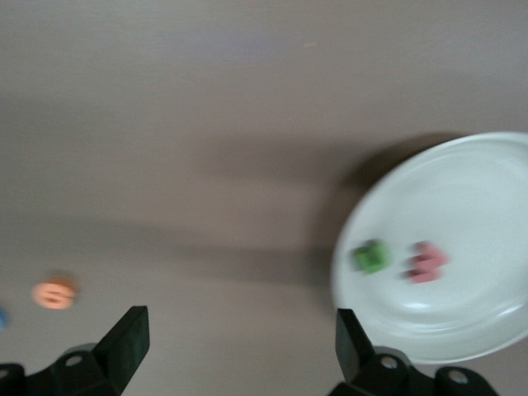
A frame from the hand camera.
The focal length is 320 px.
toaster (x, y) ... toaster not visible
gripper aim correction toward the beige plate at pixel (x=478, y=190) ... right: 174 millimetres; up: 57 millimetres
